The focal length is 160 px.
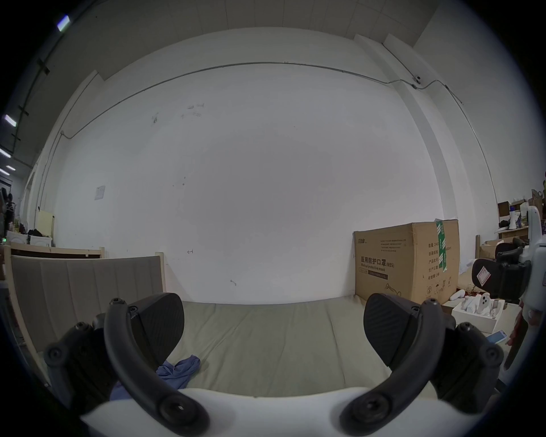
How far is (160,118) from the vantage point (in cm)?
129.7

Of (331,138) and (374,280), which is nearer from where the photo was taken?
(374,280)

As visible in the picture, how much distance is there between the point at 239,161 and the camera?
4.029 ft

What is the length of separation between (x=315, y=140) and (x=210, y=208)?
104.8cm

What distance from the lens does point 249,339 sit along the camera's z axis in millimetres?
594

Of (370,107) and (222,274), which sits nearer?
(222,274)

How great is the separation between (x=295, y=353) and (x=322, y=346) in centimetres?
11.6

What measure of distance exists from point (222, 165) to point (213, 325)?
1.127 metres

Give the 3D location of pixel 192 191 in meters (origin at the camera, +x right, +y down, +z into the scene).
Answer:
(-0.642, -0.221, 1.179)

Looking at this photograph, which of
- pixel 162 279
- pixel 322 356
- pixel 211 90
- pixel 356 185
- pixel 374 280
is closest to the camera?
pixel 322 356

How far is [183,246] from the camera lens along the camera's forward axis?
111.2 cm

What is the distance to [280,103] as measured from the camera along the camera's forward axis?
4.389 ft

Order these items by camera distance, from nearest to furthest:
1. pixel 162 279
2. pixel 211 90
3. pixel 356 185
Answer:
pixel 162 279, pixel 356 185, pixel 211 90

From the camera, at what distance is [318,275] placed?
1.115 meters

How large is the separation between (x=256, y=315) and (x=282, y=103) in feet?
5.889

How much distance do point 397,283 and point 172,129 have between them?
2172mm

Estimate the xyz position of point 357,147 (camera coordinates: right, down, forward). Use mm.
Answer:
(786, -674, 1287)

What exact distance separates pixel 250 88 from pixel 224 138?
0.755 metres

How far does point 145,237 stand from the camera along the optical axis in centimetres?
110.5

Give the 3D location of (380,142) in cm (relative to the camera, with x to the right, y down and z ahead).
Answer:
(111.6, -79.7, 131.4)

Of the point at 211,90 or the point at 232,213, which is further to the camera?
the point at 211,90

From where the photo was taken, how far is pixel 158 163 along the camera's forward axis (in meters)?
1.211

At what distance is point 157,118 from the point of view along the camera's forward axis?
129.8cm
